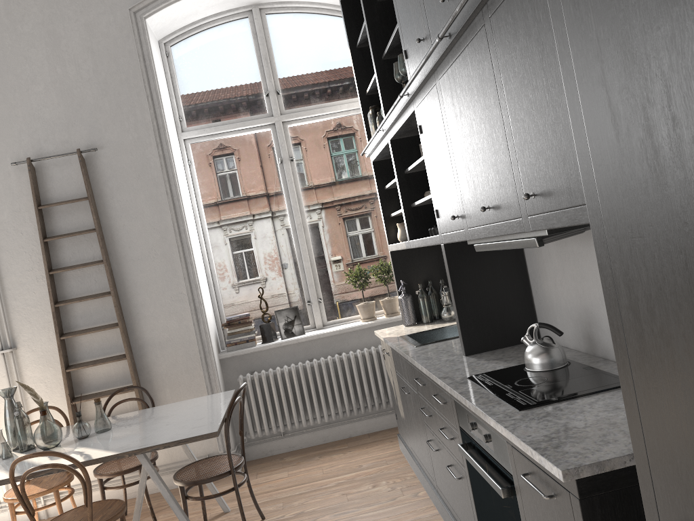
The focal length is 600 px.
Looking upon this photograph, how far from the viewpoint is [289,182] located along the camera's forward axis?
5.39 m

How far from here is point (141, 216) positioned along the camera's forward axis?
4.82 meters

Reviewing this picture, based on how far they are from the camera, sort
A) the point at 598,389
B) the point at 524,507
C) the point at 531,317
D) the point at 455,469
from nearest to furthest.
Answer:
the point at 524,507 → the point at 598,389 → the point at 455,469 → the point at 531,317

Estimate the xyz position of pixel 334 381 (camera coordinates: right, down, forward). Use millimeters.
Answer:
(-106, 974, 5058)

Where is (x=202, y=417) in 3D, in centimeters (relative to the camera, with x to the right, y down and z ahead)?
(-87, 91, 362)

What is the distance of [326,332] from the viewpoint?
17.0 ft

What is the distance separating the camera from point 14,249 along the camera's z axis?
15.5 feet

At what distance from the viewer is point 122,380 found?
15.8 ft

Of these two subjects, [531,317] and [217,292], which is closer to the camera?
[531,317]

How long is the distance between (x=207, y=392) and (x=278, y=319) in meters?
0.87

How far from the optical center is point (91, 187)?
15.7 feet

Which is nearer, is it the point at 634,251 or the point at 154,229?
the point at 634,251

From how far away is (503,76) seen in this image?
75.1 inches

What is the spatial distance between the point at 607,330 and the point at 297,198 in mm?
3465

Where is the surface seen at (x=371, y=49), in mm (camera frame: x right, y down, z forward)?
(153, -1376, 3823)

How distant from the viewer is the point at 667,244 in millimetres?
941

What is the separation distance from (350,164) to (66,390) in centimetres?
302

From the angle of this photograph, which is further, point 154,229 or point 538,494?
point 154,229

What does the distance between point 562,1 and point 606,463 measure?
3.54ft

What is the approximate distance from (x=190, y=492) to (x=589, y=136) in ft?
14.4

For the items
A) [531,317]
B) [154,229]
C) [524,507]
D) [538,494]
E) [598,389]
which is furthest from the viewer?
[154,229]

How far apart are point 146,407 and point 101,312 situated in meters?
0.89

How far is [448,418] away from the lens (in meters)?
2.79
